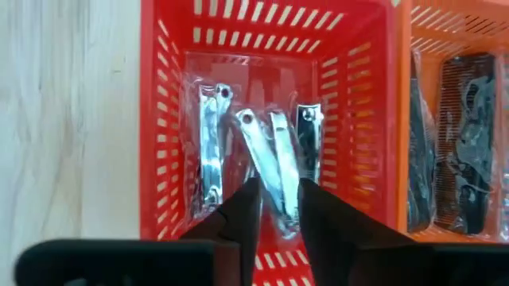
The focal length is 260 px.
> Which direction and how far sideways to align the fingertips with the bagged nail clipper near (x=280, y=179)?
right by 0.4 cm
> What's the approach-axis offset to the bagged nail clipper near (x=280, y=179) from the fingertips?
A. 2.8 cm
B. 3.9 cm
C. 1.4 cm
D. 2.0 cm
B
